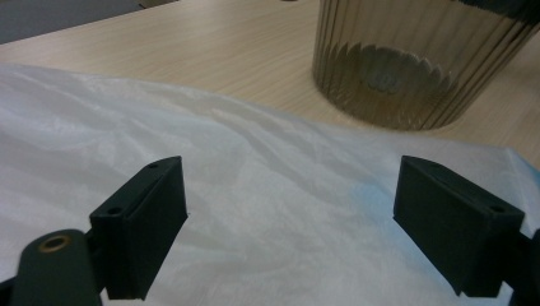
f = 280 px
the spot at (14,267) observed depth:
6.4 in.
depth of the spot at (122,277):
2.7 in.
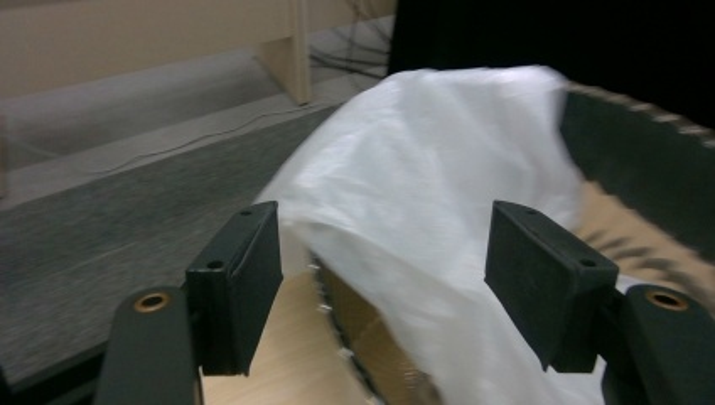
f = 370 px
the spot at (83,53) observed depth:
43.8 in.
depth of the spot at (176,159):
55.4 in.
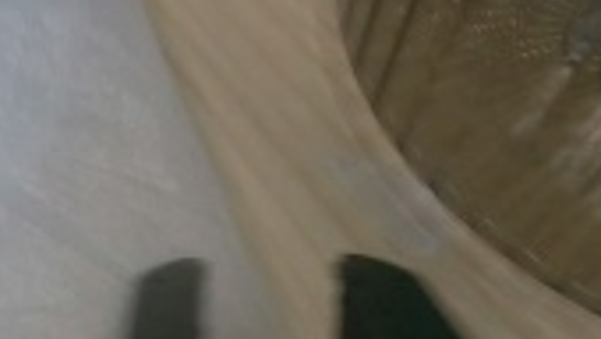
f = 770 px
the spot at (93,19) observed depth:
6.8 in.
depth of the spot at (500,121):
5.9 in.
